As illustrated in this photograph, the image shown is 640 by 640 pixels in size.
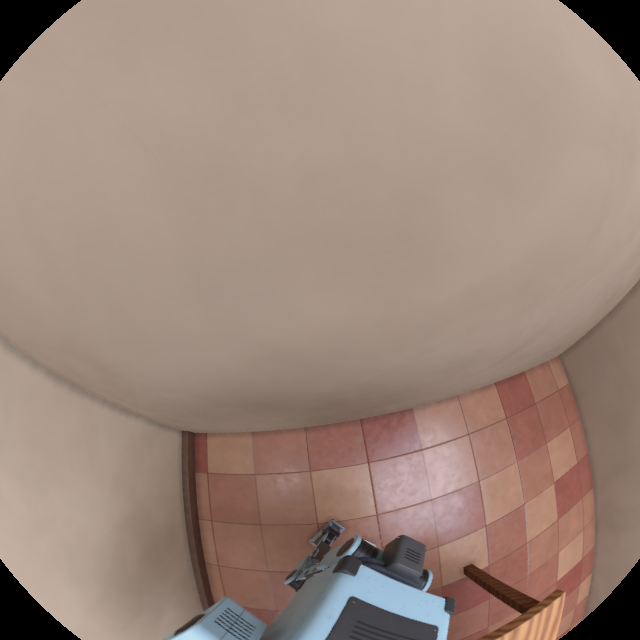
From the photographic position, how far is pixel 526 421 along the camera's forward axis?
1.099m

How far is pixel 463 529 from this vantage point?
823 mm

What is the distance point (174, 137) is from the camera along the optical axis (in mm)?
131

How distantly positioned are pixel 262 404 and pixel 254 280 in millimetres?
598

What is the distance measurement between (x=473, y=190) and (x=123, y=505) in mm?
1432

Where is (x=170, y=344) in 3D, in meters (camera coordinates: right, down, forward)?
(-0.279, 0.046, 0.388)

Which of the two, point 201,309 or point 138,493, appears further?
point 138,493

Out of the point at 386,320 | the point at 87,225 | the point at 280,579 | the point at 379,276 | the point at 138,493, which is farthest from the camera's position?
the point at 280,579

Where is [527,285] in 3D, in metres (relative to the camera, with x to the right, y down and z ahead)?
(0.441, -0.073, 0.374)

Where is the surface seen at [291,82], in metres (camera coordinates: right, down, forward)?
(-0.021, -0.175, 0.115)

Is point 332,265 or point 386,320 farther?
point 386,320

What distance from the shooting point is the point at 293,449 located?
1221 mm

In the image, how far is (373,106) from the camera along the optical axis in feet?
0.446

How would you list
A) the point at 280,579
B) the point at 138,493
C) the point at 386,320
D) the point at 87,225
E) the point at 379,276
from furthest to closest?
1. the point at 280,579
2. the point at 138,493
3. the point at 386,320
4. the point at 379,276
5. the point at 87,225

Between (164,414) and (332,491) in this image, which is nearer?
(164,414)

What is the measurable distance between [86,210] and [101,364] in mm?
471

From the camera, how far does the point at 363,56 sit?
98 millimetres

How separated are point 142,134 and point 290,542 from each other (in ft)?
5.184

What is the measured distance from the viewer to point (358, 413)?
1123 millimetres

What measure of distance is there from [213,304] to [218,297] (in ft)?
0.060

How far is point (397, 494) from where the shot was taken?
1023mm

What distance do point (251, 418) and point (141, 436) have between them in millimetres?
609

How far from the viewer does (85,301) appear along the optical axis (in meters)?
0.253
